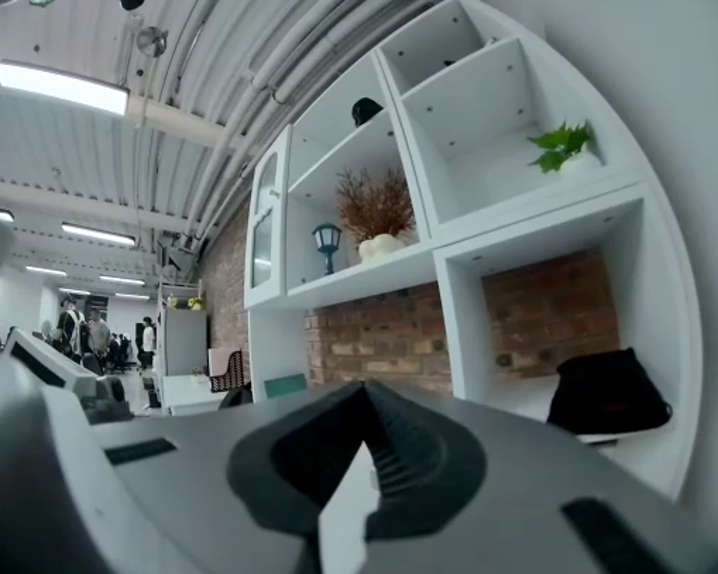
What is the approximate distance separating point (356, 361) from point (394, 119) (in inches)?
29.30

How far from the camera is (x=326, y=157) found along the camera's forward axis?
0.477 metres

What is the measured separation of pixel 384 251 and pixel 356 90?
1.867 feet

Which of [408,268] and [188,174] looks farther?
[188,174]

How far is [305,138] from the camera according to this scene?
697 mm

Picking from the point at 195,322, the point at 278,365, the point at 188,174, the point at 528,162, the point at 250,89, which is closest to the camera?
the point at 528,162

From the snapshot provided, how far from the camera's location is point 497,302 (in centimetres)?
47.3

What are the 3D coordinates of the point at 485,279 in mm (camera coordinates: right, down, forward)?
(323, -15, 493)

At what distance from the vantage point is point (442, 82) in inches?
11.14

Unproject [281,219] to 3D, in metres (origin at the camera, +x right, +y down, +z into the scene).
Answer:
(-0.223, -0.191, 0.571)

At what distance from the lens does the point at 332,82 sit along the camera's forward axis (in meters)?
0.955

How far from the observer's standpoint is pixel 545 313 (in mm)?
395

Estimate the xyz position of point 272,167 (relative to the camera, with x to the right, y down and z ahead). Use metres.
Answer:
(-0.330, -0.450, 0.705)

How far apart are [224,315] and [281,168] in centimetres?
182.5

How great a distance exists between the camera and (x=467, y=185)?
464 millimetres

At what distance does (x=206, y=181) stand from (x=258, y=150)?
557 millimetres

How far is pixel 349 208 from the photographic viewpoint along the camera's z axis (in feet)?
1.583

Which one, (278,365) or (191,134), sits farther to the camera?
(191,134)

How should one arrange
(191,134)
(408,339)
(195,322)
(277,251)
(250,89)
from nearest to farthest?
(277,251) < (408,339) < (250,89) < (191,134) < (195,322)

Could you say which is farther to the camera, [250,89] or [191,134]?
[191,134]

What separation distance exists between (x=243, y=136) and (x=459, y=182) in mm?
1980

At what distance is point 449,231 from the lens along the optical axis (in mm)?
266

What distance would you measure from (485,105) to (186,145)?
2478 millimetres
